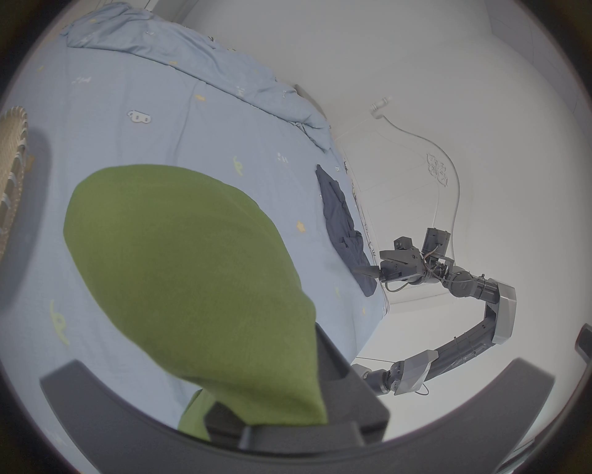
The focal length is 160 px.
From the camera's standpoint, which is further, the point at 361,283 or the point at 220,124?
the point at 361,283

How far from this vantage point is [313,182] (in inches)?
23.76

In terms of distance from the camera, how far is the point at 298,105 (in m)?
0.626

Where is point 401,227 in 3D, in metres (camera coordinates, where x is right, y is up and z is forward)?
(0.621, 0.056, 0.836)

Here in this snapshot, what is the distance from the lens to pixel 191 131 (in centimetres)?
26.1

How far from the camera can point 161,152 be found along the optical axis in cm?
20.6

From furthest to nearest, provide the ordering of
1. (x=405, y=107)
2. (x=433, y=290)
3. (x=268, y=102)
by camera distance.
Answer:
(x=405, y=107) > (x=433, y=290) > (x=268, y=102)

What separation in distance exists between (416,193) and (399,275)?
0.780 metres

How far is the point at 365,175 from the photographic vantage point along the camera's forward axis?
3.282 feet

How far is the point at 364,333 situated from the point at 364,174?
0.957 meters

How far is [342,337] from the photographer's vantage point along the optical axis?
42.8 centimetres

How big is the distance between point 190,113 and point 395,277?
1.899ft

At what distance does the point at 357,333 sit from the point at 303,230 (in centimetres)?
42.3

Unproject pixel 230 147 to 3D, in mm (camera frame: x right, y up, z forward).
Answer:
(-158, 215, 336)

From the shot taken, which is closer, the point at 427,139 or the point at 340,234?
the point at 340,234

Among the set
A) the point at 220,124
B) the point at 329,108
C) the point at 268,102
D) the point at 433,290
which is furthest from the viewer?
the point at 329,108

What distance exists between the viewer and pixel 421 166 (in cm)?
75.9

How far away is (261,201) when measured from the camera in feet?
1.185

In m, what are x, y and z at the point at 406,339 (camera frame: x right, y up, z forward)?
(0.653, -0.606, 0.727)

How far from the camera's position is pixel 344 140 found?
3.715 ft

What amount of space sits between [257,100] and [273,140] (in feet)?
0.621

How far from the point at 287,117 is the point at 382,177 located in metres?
0.690

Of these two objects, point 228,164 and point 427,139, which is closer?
point 228,164
